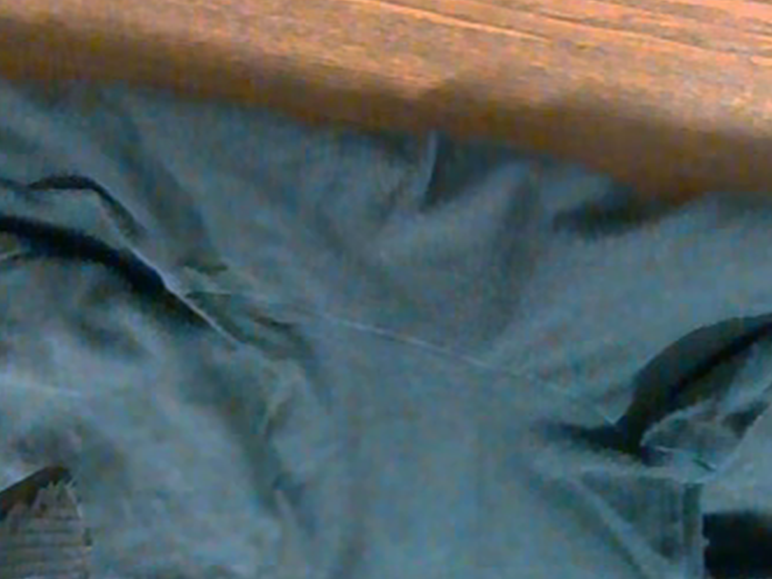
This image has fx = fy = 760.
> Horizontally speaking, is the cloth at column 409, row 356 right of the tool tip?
No.
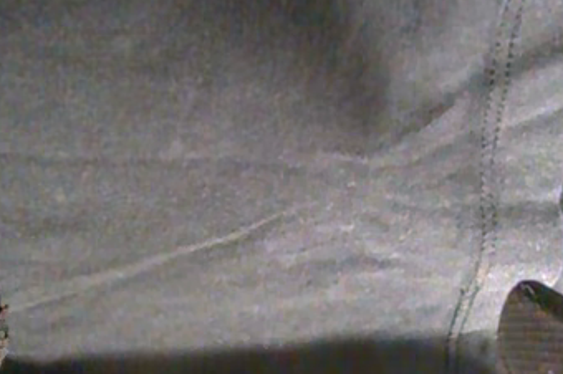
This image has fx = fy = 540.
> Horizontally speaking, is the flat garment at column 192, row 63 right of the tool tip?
No.
